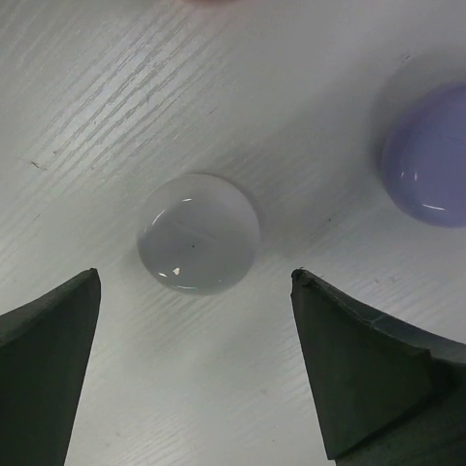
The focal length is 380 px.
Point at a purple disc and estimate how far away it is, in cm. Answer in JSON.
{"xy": [447, 154], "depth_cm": 12.1}
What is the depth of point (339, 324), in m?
0.10
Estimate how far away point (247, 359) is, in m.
0.18
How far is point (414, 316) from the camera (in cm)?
16.2
